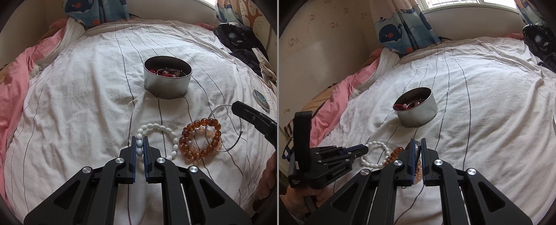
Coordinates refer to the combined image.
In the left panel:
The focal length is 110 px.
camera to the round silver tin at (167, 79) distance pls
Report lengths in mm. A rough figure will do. 163 mm
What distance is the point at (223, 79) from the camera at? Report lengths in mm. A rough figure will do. 215 mm
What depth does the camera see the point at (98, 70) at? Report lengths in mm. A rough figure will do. 220 mm
